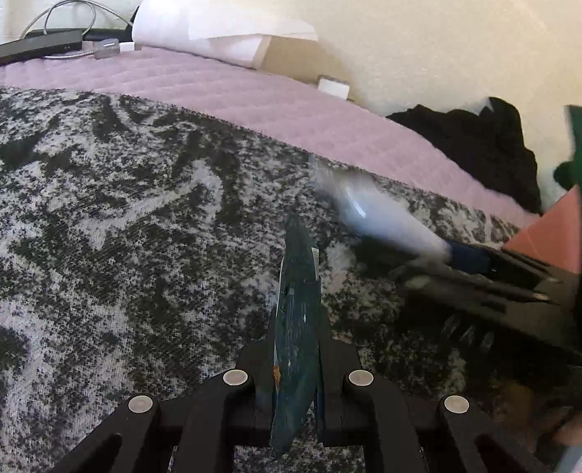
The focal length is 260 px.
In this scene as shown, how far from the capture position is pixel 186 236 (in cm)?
12.2

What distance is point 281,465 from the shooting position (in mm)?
76

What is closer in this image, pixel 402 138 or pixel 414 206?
pixel 414 206

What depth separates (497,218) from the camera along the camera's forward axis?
11.64 inches

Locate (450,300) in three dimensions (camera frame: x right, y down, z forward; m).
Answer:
(0.069, 0.028, 0.106)

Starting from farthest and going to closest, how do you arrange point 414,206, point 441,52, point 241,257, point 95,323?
point 441,52, point 414,206, point 241,257, point 95,323

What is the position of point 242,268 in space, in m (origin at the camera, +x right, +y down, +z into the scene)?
(-0.022, 0.014, 0.124)

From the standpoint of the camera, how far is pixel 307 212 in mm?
165

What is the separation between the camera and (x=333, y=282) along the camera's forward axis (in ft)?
0.456

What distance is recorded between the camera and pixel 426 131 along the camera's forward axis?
0.382m

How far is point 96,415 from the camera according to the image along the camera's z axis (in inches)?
2.45

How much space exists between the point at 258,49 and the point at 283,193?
0.657 feet

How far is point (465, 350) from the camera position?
0.143 metres

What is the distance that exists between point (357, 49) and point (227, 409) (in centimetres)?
43.2

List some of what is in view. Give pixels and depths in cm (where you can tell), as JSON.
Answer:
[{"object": "flat dark green packet", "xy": [297, 311], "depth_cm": 8.8}, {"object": "tube", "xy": [384, 220]}, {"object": "mottled grey blanket", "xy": [115, 245], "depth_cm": 10.4}]

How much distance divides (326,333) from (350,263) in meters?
0.065

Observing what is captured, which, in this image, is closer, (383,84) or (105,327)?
(105,327)

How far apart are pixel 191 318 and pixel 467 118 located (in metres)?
0.499
